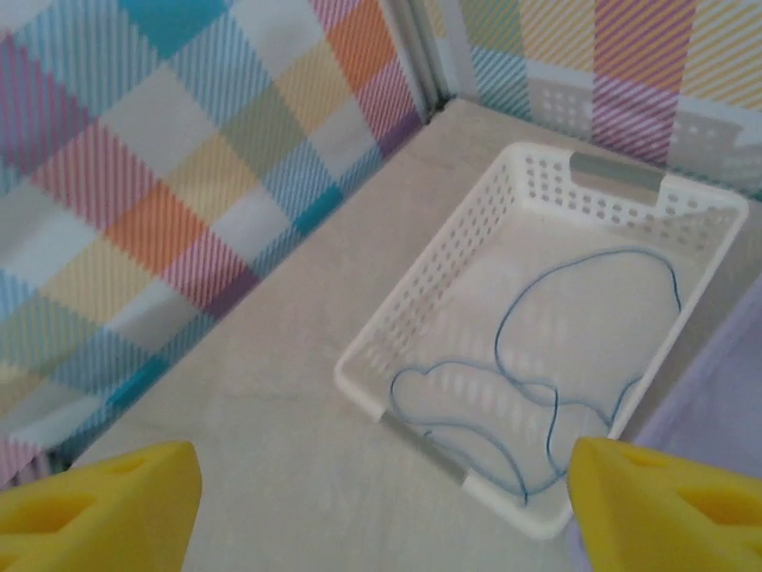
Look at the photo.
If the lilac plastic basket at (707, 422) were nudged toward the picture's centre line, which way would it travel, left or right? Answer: left
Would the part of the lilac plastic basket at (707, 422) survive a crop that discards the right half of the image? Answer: no
